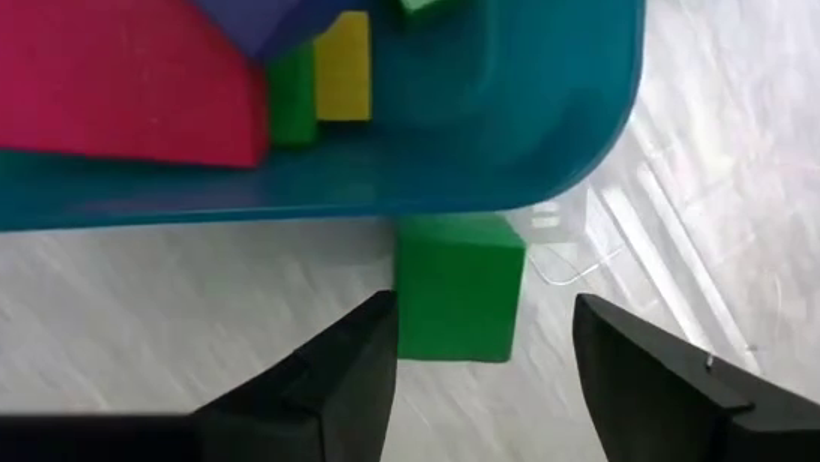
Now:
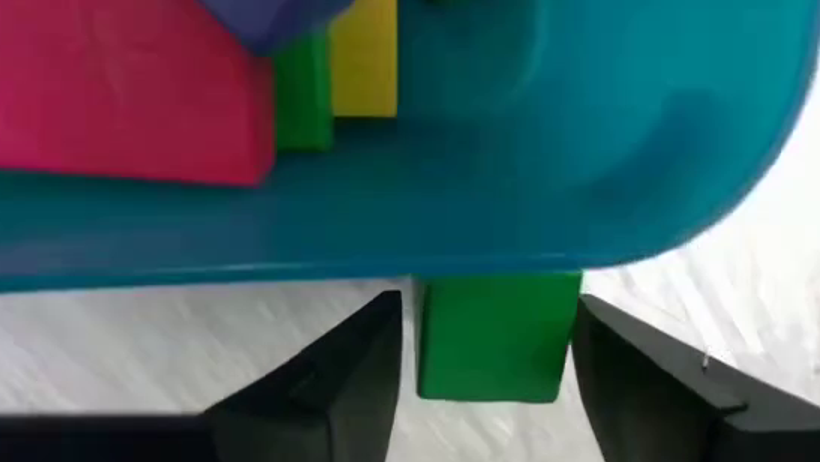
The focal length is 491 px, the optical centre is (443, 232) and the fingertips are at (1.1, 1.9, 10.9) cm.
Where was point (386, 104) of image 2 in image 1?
[361, 110]
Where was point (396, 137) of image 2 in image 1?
[369, 135]
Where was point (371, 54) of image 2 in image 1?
[348, 70]
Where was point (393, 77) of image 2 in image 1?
[367, 88]
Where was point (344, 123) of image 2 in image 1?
[326, 128]
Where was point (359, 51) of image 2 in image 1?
[338, 68]
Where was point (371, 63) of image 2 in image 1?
[348, 77]
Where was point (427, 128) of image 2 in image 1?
[397, 131]
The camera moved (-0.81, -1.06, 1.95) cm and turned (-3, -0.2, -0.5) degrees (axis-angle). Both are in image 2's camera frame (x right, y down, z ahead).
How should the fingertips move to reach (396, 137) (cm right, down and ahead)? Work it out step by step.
In image 1: (369, 135)
Lens distortion: small
With the camera's turn undone = (369, 135) rotated by (3, 0.2, 0.5) degrees = (371, 107)
Shift in y = 107 - 137 = -30 px
Pixels from centre = 107 - 232 = -125 px
Depth = (focal length × move down - pixels from centre × move ahead) / shift = (491 × (-1.06) - (-125) × 1.95) / (-30) = (-520.46 - (-243.75)) / (-30) = -276.71 / (-30) = 9.2 cm
Right of the camera = (x - centre x) × depth / focal length = (396 - 443) × 9.2 / 491 = -0.9 cm
Down from the camera = (y - centre y) × depth / focal length = (137 - 232) × 9.2 / 491 = -1.8 cm
From the fingertips = (right, down, depth) - fingertips = (-0.9, -1.8, 9.2) - (1.1, 1.9, 10.9) = (-2.0, -3.7, -1.7) cm
Between the fingers? no
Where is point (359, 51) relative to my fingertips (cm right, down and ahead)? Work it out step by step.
In image 1: (338, 68)
Lens distortion: small
With the camera's turn undone = (338, 68) rotated by (3, 0.2, 0.5) degrees = (339, 38)
Shift in x = 339 - 359 = -20 px
Pixels from centre = 339 - 443 = -104 px
Depth = (focal length × move right - pixels from centre × move ahead) / shift = (491 × (-0.81) - (-104) × 1.95) / (-20) = (-397.71 - (-202.8)) / (-20) = -194.91 / (-20) = 9.7 cm
Right of the camera = (x - centre x) × depth / focal length = (359 - 443) × 9.7 / 491 = -1.7 cm
Down from the camera = (y - centre y) × depth / focal length = (51 - 232) × 9.7 / 491 = -3.6 cm
From the fingertips = (right, down, depth) - fingertips = (-1.7, -3.6, 9.7) - (1.1, 1.9, 10.9) = (-2.8, -5.5, -1.2) cm
Between the fingers? no
